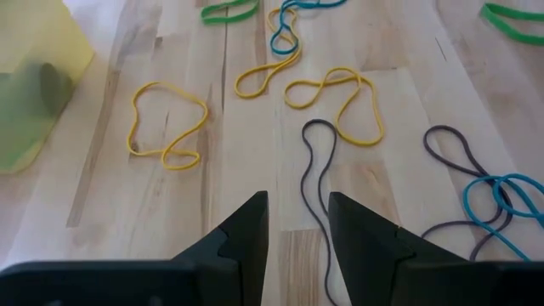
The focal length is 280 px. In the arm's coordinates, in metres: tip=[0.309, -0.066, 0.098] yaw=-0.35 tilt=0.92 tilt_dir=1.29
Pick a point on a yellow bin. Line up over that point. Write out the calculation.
Yellow bin: at (46, 50)
Where the gripper would land: (303, 257)
Error right in the image ~ -0.238 m
Error up in the image ~ 0.188 m
Image right, in the arm's axes = (cos(yaw), sin(yaw)) = (cos(-0.35), sin(-0.35)) = (0.939, -0.343)
Image up, in the arm's axes = (-sin(yaw), cos(yaw)) = (0.343, 0.939)
Move = error right * image right + error up * image up = -0.238 * (0.939, -0.343) + 0.188 * (0.343, 0.939) = (-0.159, 0.258) m
Goal = tip + move = (0.309, -0.066) + (-0.159, 0.258) = (0.150, 0.192) m
Distance to move = sqrt((-0.159)**2 + 0.258**2) = 0.303 m
Lined up before the move (within 0.02 m)? 0.303 >= 0.02, so no
